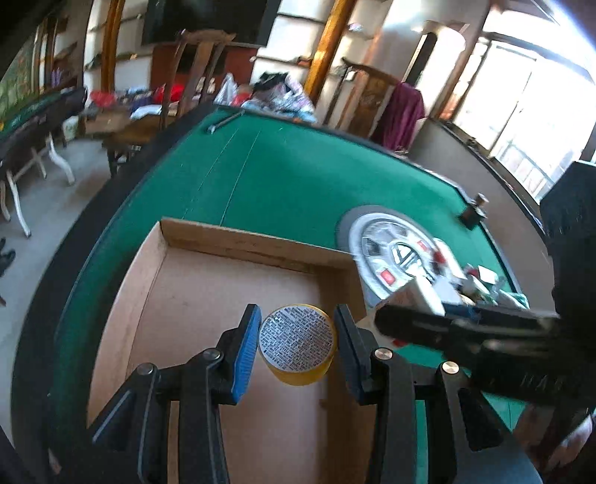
[request] what is distance of the spot at column 133, row 405 to the camera
A. 4.5 cm B. 7.4 cm C. 12.3 cm
[reply] A.
[request] Which one is more in the foreground, the spot at column 408, row 331 or the spot at column 459, row 100?
A. the spot at column 459, row 100 B. the spot at column 408, row 331
[reply] B.
[request] At what distance from the camera does the spot at column 191, row 122 appear?
A. 39.9 cm B. 25.7 cm C. 16.5 cm
[reply] A.
